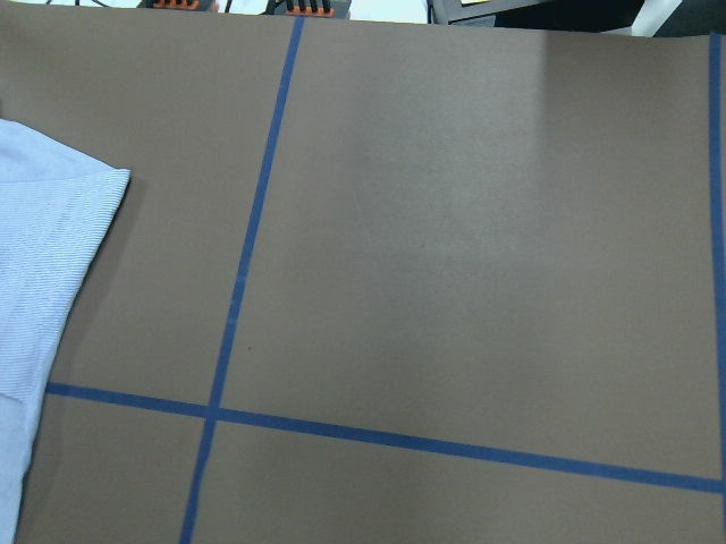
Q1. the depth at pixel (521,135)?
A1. 0.480 metres.

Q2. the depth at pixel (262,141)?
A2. 0.504 metres.

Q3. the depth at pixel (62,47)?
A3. 0.559 metres.

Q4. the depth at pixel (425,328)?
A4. 0.438 metres.

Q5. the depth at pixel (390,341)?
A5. 0.437 metres.

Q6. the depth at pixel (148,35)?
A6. 0.552 metres.

